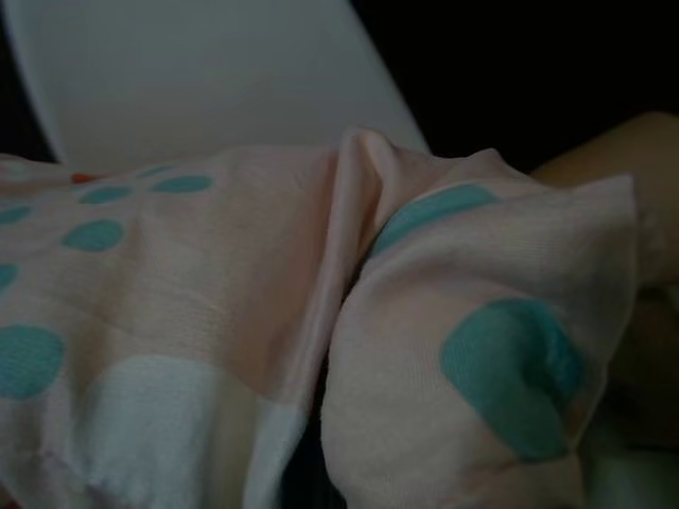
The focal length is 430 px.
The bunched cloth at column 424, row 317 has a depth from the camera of 6.5 centimetres.
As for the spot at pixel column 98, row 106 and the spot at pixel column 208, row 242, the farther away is the spot at pixel column 98, row 106.
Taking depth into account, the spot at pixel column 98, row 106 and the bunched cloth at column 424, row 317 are 44.6 centimetres apart.
